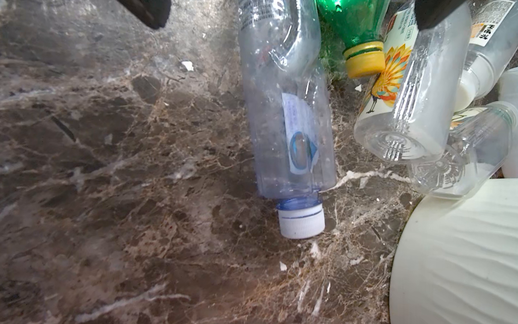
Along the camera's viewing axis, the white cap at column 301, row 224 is 6.3 inches out.
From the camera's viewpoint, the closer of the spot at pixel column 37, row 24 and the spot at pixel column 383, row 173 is the spot at pixel column 37, row 24.
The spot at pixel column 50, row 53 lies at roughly 6.3 inches from the camera.
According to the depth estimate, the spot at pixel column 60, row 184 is 6.4 inches from the camera.
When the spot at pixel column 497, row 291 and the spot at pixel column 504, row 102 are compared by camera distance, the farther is the spot at pixel column 504, row 102.
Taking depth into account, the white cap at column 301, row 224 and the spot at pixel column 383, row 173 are 4.9 inches apart.
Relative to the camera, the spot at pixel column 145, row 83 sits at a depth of 6.9 inches.
